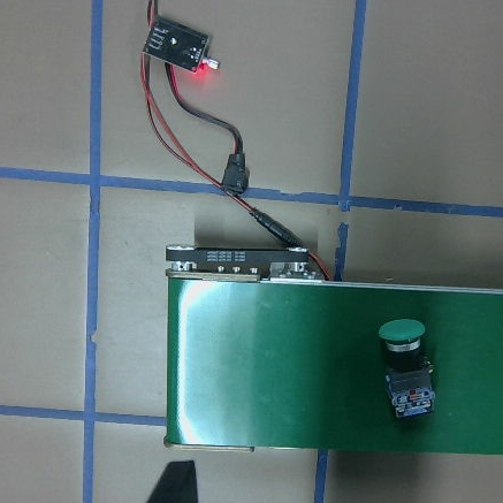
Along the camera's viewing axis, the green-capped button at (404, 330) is 461 millimeters out.
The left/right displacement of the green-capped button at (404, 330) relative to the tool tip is 63 millimeters right.
